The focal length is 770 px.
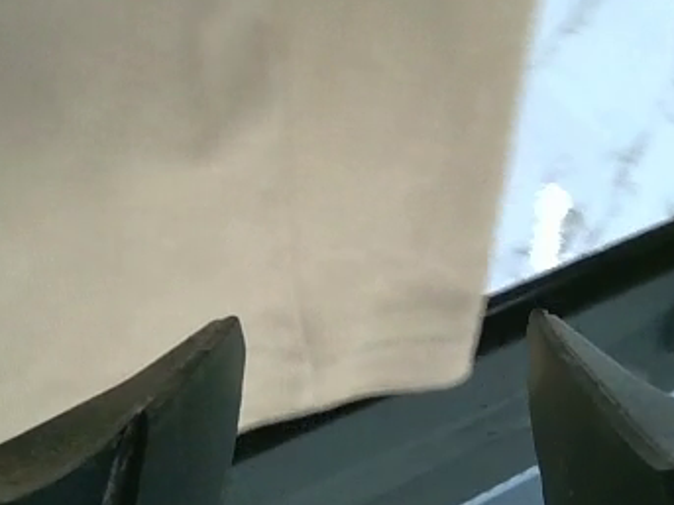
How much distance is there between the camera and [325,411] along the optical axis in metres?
0.298

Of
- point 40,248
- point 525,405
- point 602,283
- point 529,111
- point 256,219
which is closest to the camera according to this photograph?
point 40,248

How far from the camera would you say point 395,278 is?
0.267m

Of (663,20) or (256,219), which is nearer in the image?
(256,219)

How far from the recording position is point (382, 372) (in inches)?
11.53

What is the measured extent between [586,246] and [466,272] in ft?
0.203

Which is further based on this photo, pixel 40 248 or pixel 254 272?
pixel 254 272

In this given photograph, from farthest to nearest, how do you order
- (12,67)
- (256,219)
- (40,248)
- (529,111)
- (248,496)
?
(248,496) > (529,111) > (256,219) > (40,248) > (12,67)

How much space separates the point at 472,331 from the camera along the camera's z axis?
1.000 ft

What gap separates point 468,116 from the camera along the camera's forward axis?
9.22 inches

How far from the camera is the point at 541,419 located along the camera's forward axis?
0.133 metres

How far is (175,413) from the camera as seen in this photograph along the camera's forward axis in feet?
0.343

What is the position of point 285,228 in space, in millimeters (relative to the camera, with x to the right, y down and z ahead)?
(-15, -7, 228)

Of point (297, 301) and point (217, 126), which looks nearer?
point (217, 126)

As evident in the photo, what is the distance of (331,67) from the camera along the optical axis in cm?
20.0

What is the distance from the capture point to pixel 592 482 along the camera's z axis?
0.328 ft

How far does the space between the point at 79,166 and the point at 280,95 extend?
5.2 centimetres

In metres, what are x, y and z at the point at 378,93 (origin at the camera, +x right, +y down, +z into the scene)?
(0.012, -0.044, 0.212)

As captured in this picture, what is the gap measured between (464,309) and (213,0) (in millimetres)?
165

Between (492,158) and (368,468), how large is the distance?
155mm

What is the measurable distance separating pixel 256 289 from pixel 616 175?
14.8cm

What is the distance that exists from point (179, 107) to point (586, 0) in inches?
4.98

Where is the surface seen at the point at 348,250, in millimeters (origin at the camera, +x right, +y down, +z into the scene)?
(4, -1, 247)
